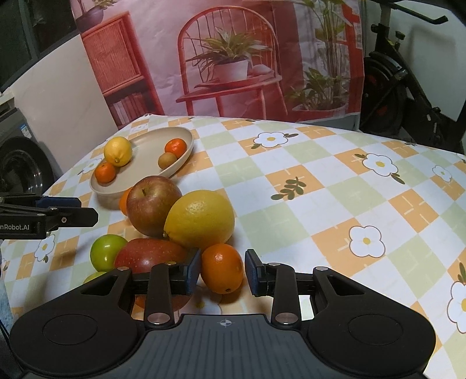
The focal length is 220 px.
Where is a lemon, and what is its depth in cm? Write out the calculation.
Position in the image: (199, 220)
Endpoints: (167, 215), (234, 223)
Span in the image = sqrt((234 - 167)**2 + (223 - 215)**2) = 67 px
Real span ~ 5.9 cm
Depth = focal length * real span / span in the image = 220 * 5.9 / 67 = 19.4 cm
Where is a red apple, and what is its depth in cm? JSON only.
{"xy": [149, 201], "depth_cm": 20.3}
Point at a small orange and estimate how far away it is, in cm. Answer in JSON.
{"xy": [222, 270], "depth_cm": 13.6}
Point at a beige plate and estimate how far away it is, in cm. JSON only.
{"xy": [149, 145], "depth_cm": 40.7}
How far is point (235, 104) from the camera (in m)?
0.869
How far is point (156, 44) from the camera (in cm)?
62.9
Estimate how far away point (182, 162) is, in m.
0.310
